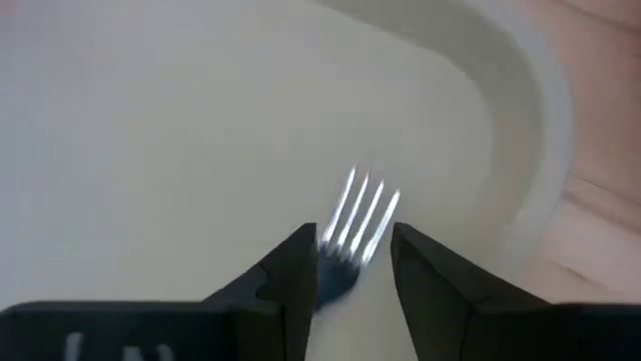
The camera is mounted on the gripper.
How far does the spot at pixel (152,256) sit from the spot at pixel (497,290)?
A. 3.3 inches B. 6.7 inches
B. 6.7 inches
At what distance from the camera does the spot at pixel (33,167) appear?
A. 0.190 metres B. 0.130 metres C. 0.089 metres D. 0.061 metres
A. 0.190 metres
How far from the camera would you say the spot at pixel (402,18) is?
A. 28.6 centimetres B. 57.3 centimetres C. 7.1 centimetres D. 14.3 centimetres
D. 14.3 centimetres
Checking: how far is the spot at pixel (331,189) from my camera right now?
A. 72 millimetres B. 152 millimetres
B. 152 millimetres
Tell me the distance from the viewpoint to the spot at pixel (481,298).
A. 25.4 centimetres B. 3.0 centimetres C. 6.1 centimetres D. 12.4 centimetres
C. 6.1 centimetres
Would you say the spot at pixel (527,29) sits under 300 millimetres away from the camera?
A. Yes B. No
A. Yes
